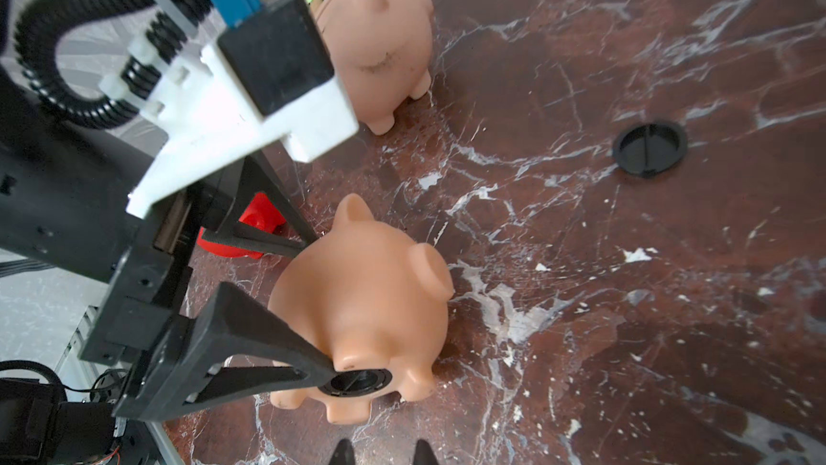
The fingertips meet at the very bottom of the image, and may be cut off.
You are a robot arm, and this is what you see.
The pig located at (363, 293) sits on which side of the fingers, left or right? left
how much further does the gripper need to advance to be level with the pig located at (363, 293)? about 86mm
